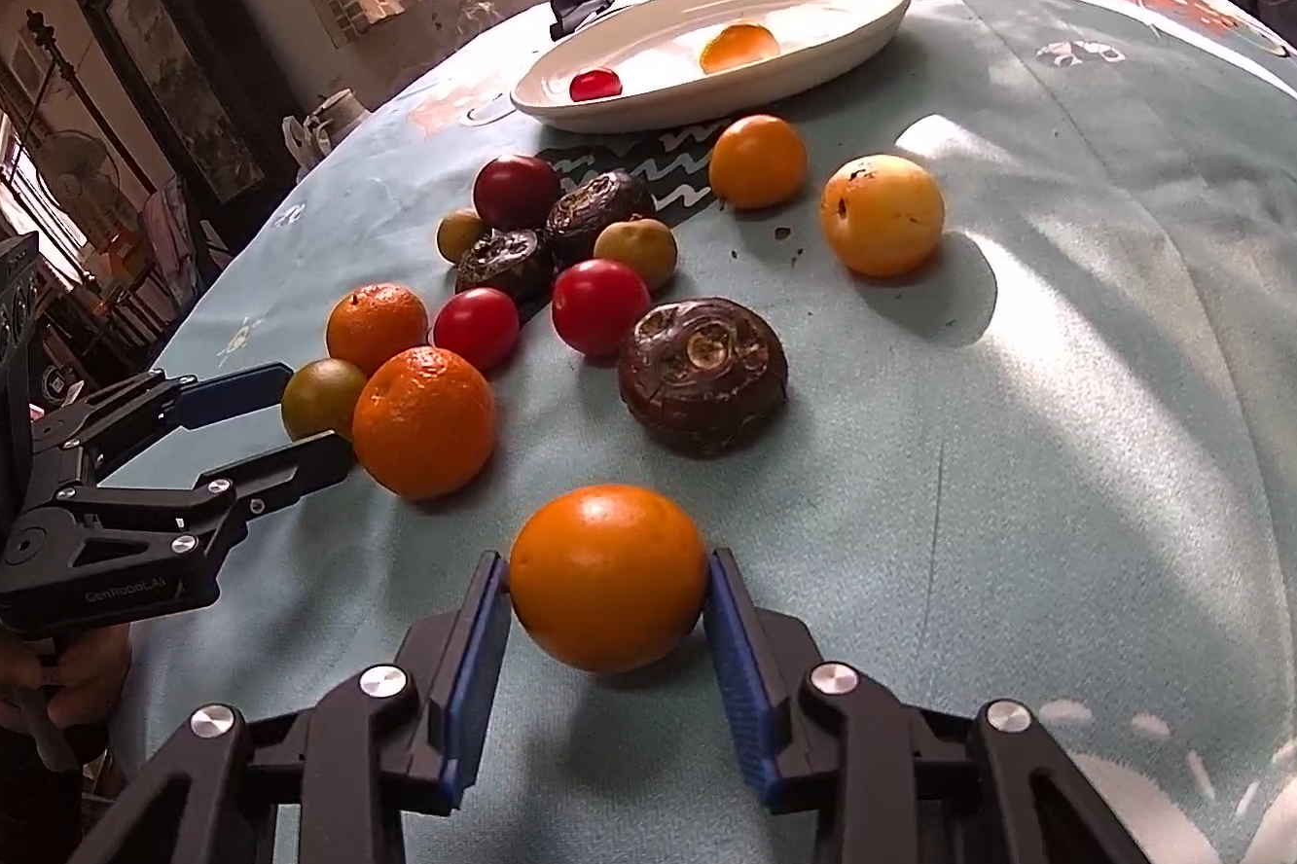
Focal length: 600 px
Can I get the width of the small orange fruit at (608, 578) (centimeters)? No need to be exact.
4 cm
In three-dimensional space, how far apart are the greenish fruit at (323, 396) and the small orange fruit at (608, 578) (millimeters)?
149 mm
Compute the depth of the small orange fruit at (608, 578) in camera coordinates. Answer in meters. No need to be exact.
0.10 m
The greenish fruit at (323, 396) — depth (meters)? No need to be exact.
0.20 m
